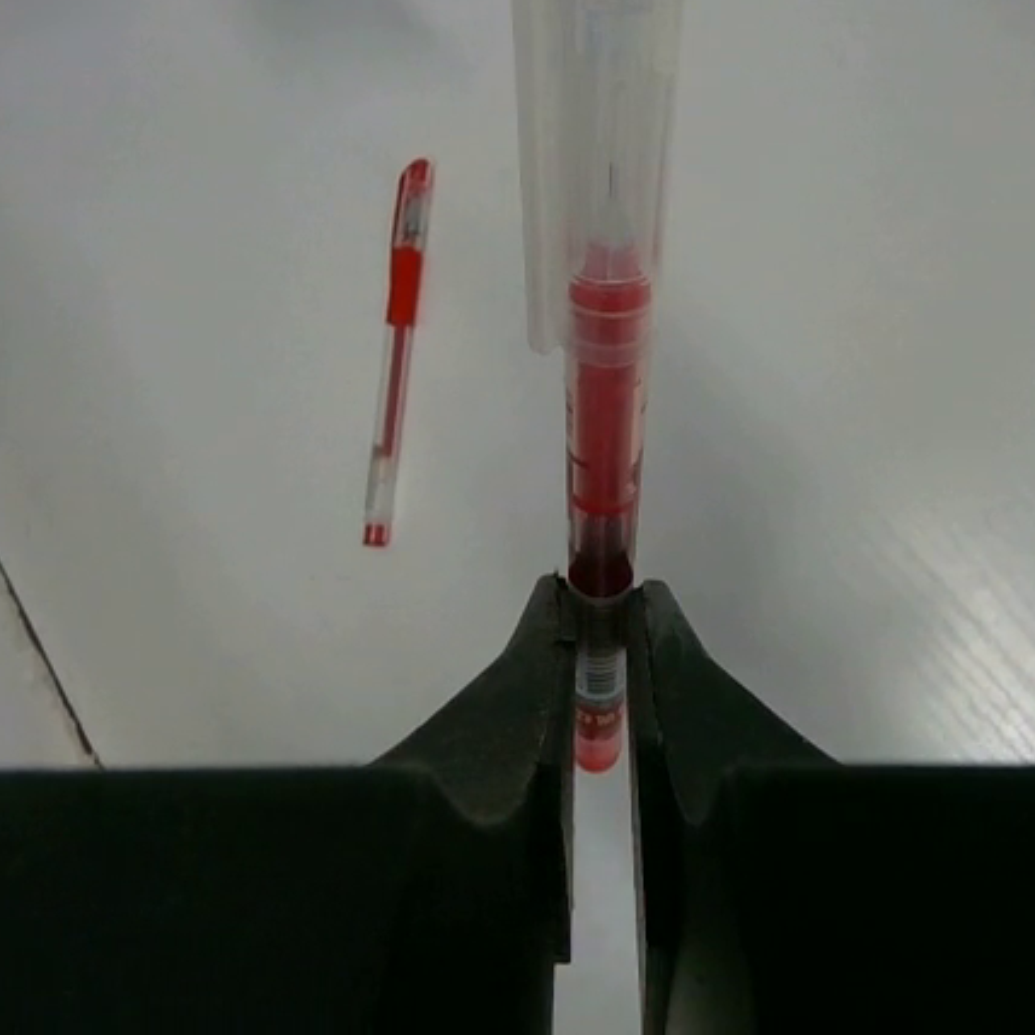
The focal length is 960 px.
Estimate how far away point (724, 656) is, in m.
0.31
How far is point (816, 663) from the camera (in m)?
0.30
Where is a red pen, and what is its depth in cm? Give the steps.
Pixel: (414, 199)
Opposite edges: (374, 546), (417, 161)
Size in pixels = sqrt((417 - 374)^2 + (546 - 161)^2) = 387 px
Actual size: about 15.0 cm
Depth = focal length * actual size / size in pixels = 960 * 15.0 / 387 = 37.2 cm
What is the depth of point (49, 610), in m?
0.39
